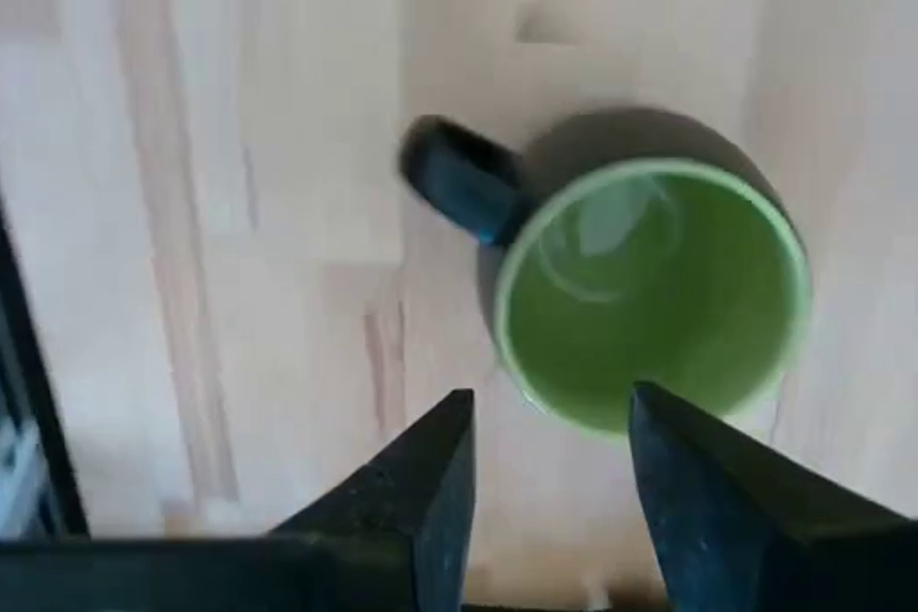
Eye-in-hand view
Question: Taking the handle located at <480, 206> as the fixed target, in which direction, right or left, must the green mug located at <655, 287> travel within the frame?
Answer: left

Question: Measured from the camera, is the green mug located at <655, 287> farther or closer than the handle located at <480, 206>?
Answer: farther

